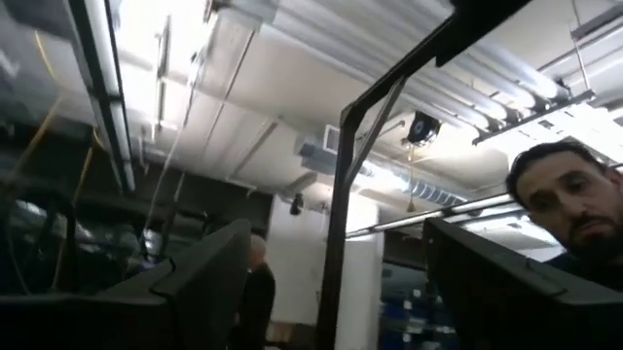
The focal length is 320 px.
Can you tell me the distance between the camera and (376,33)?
63.68 inches

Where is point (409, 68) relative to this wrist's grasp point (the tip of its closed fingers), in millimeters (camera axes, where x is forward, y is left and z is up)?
(564, -195, 254)

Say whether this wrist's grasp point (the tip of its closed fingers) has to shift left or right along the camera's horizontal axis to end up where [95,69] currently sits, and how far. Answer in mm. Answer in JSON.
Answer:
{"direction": "left", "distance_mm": 1213}

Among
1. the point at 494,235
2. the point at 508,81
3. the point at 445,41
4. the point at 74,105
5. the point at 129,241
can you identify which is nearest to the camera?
the point at 445,41

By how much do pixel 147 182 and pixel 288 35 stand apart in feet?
12.315

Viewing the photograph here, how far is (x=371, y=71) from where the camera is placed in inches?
71.82

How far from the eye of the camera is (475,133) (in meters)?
2.285

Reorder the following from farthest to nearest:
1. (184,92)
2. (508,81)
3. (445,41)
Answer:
(184,92) > (508,81) > (445,41)

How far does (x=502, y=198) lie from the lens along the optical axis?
259.0cm

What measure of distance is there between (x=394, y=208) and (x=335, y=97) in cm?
244.4

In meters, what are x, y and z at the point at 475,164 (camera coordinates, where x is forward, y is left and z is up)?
(3.459, -1.784, 0.148)

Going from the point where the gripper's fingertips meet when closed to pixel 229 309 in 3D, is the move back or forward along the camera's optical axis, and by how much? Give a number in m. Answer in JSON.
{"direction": "back", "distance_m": 0.024}

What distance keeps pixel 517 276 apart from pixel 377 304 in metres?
4.819

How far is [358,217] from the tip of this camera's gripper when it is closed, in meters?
4.616

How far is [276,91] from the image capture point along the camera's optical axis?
2.833 m

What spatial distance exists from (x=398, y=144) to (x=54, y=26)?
9.723 ft

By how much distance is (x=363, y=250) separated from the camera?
4.808 meters

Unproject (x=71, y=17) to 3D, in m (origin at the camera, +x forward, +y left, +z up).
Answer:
(1.396, 1.082, 0.722)

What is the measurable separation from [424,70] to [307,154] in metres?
1.512

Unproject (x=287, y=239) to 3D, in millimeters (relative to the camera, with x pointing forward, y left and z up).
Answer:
(4608, 378, -896)

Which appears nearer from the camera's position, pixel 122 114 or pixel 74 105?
pixel 122 114

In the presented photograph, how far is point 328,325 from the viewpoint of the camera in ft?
2.271

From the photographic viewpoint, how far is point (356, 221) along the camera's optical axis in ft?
15.144

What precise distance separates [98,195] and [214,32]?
3.174 m

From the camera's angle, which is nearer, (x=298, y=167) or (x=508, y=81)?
(x=508, y=81)

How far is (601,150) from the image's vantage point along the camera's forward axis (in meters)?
2.286

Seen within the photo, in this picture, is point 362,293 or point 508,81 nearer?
point 508,81
